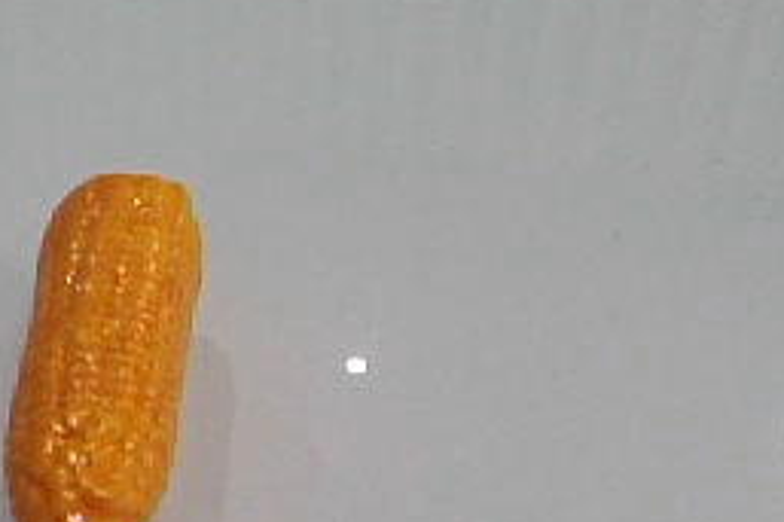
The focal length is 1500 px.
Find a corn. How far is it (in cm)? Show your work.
Pixel: (120, 267)
Opposite edges: (22, 358), (181, 382)
Size in pixels = √((181 - 22)² + (382 - 358)²) = 161 px
True size ≈ 3.8 cm
Depth = focal length · true size / size in pixels = 1500 · 3.8 / 161 = 35.4 cm
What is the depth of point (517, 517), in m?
0.37
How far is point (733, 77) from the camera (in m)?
0.60
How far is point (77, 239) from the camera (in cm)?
38.6
